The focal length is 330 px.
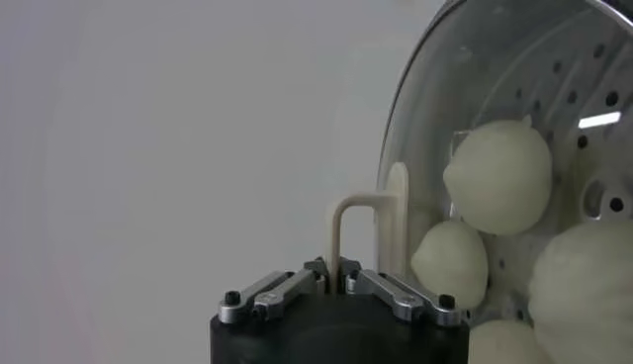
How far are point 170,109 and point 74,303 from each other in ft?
1.135

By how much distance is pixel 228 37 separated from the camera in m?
0.514

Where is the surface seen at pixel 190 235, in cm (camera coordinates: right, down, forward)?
(-20.4, 8.3, 51.7)

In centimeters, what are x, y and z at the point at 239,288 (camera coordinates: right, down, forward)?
(-12.4, 16.5, 51.2)

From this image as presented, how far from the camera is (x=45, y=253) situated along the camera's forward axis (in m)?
0.519

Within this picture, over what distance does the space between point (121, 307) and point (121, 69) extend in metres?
0.379

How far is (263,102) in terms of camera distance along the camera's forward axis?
1.710 feet

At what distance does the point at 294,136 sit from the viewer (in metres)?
0.522

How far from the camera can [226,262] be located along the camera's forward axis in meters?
0.515

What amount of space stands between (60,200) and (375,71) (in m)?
0.549

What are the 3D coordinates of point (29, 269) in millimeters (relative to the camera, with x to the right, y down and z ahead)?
(-464, 138, 518)

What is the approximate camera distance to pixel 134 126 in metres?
0.520

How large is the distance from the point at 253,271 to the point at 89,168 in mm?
314

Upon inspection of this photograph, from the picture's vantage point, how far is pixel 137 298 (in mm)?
513

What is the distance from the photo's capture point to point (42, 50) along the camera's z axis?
523 mm

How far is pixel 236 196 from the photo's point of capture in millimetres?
519

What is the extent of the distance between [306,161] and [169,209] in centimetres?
23.1

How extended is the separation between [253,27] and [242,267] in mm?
381
